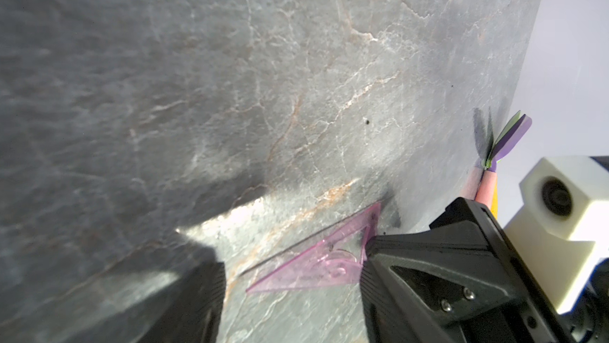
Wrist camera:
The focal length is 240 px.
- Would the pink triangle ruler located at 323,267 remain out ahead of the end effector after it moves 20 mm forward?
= yep
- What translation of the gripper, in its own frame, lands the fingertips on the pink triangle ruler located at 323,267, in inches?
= right by 1 / down by 2 / forward by 1
